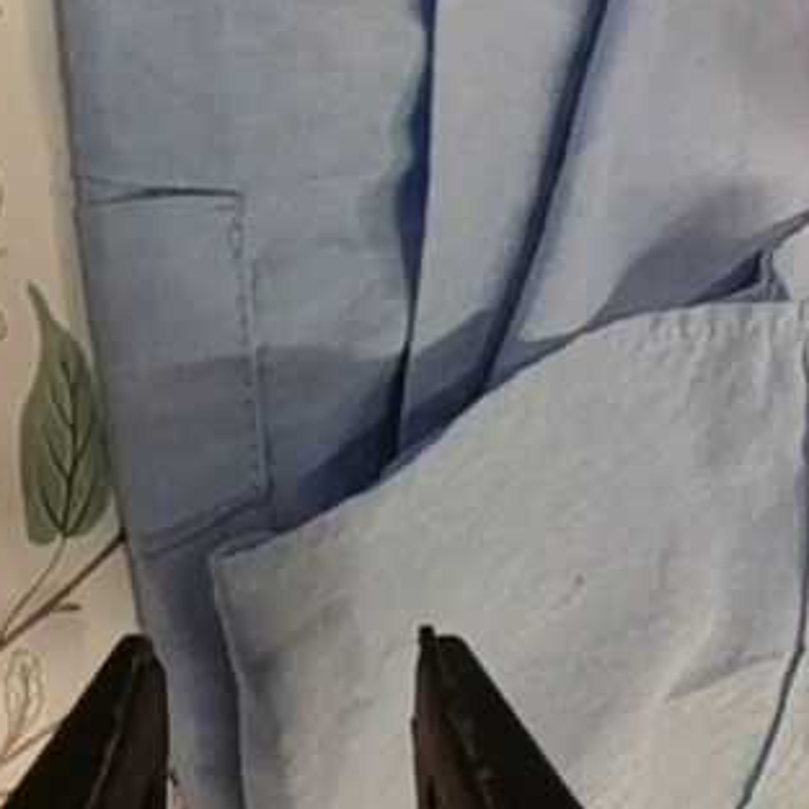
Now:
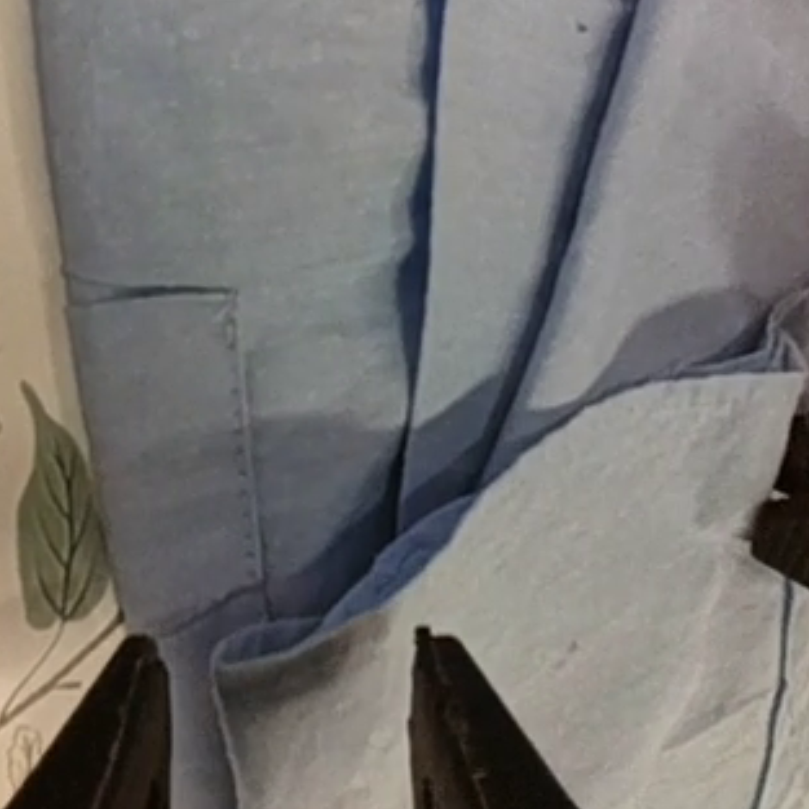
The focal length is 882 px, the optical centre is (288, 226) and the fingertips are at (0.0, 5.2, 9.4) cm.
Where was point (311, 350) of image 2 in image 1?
[315, 261]
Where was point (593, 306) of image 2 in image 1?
[584, 237]
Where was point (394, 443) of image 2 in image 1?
[395, 359]
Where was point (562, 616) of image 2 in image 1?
[567, 547]
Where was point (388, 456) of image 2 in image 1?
[390, 371]
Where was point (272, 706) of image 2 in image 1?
[275, 614]
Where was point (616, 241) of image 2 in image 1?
[605, 176]
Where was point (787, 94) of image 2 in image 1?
[763, 51]
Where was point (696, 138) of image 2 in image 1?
[678, 85]
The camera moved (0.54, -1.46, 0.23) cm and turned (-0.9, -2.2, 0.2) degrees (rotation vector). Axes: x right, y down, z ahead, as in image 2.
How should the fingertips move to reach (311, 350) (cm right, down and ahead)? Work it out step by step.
In image 1: (315, 261)
Lens distortion: small
With the camera's turn undone = (315, 261) rotated by (0.9, 2.2, -0.2) degrees = (349, 247)
Disparity in y = 247 - 350 = -103 px
Pixels from centre = 247 - 226 = 21 px
Depth = (focal length * move down - pixels from centre * move ahead) / disparity = (882 * (-1.46) - 21 * 0.23) / (-103) = (-1287.72 - 4.83) / (-103) = -1292.55 / (-103) = 12.5 cm
Right of the camera = (x - centre x) * depth / focal length = (311 - 288) * 12.5 / 882 = 0.3 cm
Down from the camera = (y - centre y) * depth / focal length = (350 - 226) * 12.5 / 882 = 1.8 cm
From the fingertips = (right, down, depth) - fingertips = (0.3, 1.8, 12.5) - (0.0, 5.2, 9.4) = (0.3, -3.4, 3.1) cm
Would the fingertips close on that exact spot? no
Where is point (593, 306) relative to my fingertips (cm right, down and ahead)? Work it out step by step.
In image 1: (584, 237)
Lens distortion: small
With the camera's turn undone = (584, 237) rotated by (0.9, 2.2, -0.2) degrees = (622, 222)
Disparity in y = 222 - 306 = -84 px
Pixels from centre = 222 - 226 = -4 px
Depth = (focal length * move down - pixels from centre * move ahead) / disparity = (882 * (-1.46) - (-4) * 0.23) / (-84) = (-1287.72 - (-0.92)) / (-84) = -1286.8 / (-84) = 15.3 cm
Right of the camera ~ 5.6 cm
Down from the camera ~ 1.5 cm
From the fingertips = (right, down, depth) - fingertips = (5.6, 1.5, 15.3) - (0.0, 5.2, 9.4) = (5.6, -3.7, 5.9) cm
Would the fingertips close on that exact spot? no
